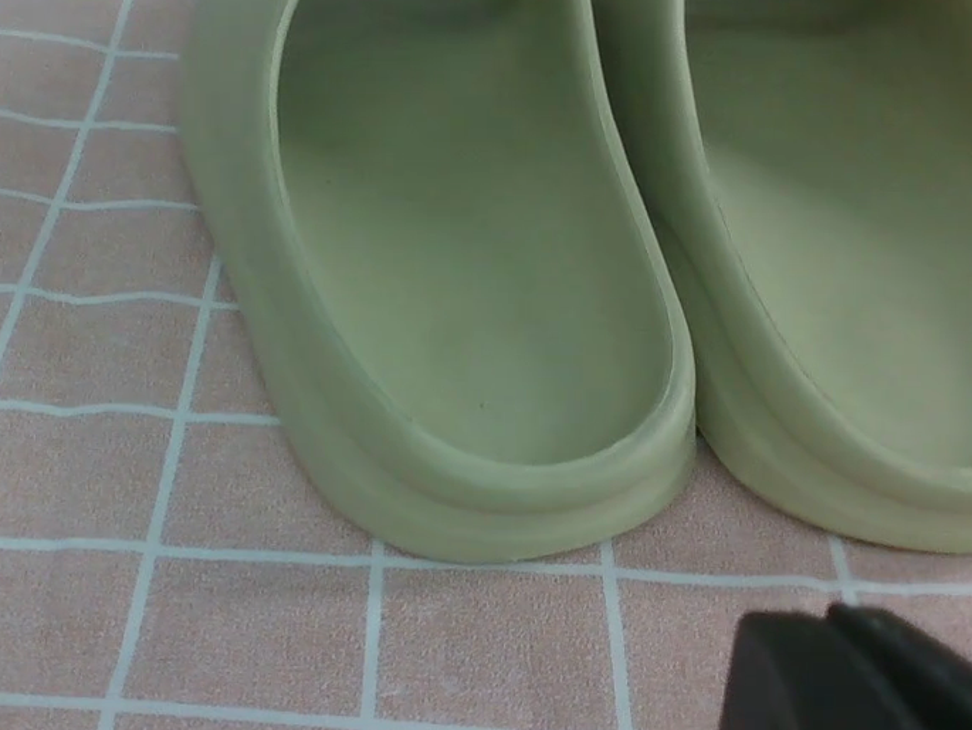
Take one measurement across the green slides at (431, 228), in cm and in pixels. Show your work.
True span: about 9.7 cm
Edges: (231, 285), (630, 172)
Span in pixels = sqrt((630 - 231)^2 + (285 - 172)^2) = 415 px
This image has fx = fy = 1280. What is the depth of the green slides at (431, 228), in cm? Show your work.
Distance from the camera = focal length * true span / span in pixels = 1280 * 9.7 / 415 = 29.9 cm
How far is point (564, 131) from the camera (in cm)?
31.7
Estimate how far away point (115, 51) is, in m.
0.412
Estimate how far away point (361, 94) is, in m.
0.368
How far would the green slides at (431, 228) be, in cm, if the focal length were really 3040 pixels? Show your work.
Distance from the camera = focal length * true span / span in pixels = 3040 * 9.7 / 415 = 71.1 cm
